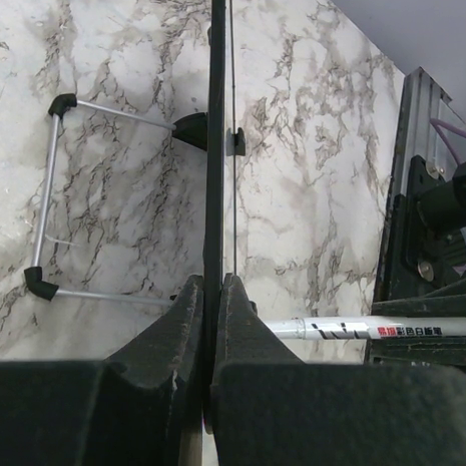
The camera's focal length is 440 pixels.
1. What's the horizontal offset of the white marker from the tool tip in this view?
0.064 meters to the right
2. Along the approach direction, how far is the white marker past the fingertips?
about 0.008 meters
